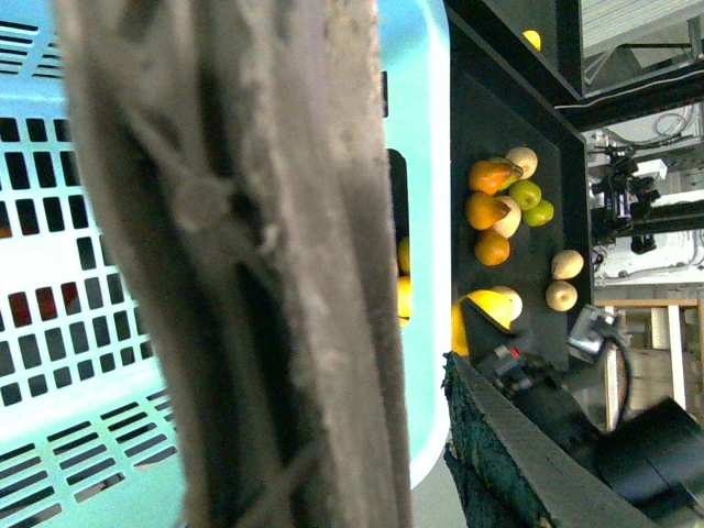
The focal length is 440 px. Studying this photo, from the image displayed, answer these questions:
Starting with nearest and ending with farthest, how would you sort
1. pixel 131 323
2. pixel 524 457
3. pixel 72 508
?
pixel 524 457 < pixel 72 508 < pixel 131 323

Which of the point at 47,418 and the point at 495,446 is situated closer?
the point at 495,446

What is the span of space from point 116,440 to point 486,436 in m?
0.294

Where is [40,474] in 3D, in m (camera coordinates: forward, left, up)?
(0.258, 0.185, -0.121)

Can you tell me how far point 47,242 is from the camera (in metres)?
0.292

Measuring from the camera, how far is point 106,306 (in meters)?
0.318

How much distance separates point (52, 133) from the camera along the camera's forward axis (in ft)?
0.951

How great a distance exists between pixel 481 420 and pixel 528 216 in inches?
39.37

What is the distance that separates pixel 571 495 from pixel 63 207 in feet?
1.103

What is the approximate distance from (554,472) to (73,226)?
331 millimetres

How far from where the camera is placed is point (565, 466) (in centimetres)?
6.6

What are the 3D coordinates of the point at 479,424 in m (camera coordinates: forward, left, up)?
(0.080, -0.023, -0.028)

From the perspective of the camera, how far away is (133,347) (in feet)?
1.088

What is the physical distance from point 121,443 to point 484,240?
783 mm

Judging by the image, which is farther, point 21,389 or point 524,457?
point 21,389

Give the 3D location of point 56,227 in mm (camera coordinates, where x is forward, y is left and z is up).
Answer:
(296, 200, 29)

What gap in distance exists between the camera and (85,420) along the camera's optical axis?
0.304 m

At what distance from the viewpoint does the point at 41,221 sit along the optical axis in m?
0.289

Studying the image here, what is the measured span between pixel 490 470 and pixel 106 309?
0.316 m

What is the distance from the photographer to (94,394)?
0.312 metres

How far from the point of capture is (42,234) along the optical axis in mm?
289

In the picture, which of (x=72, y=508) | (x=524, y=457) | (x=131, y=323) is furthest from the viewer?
(x=131, y=323)
